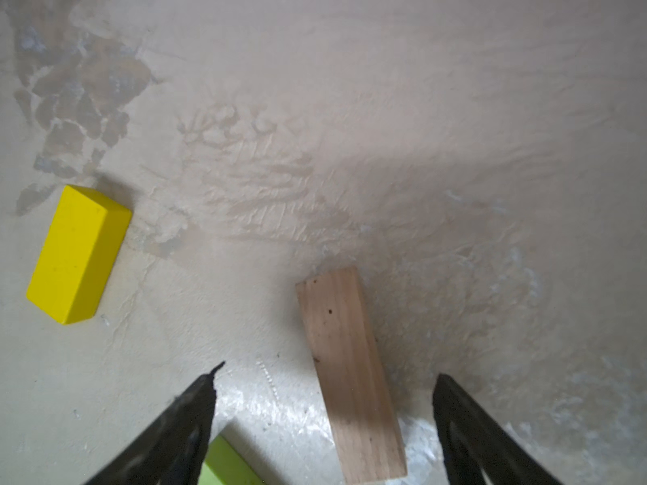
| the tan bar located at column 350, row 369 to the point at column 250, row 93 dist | 12.5 centimeters. |
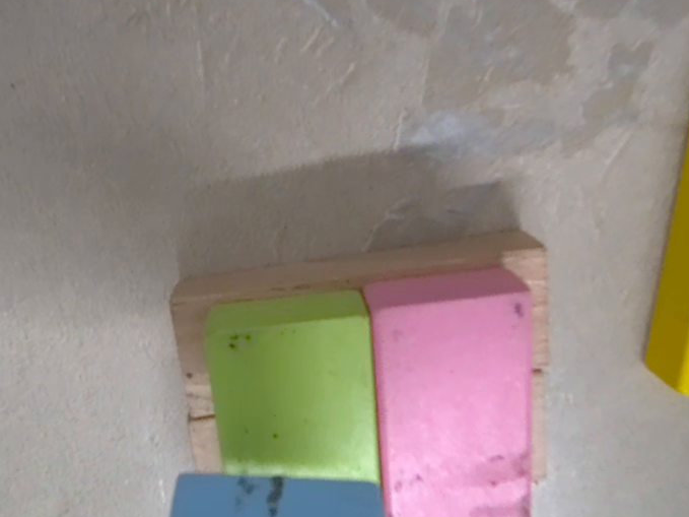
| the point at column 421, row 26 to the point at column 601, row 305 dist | 7.0 centimeters. |
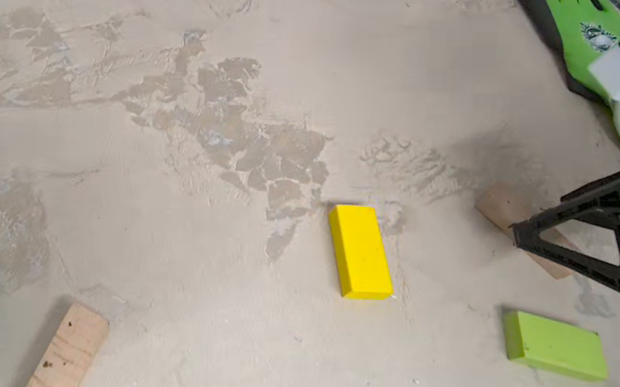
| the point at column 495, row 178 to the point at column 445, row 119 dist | 6.2 centimeters. |
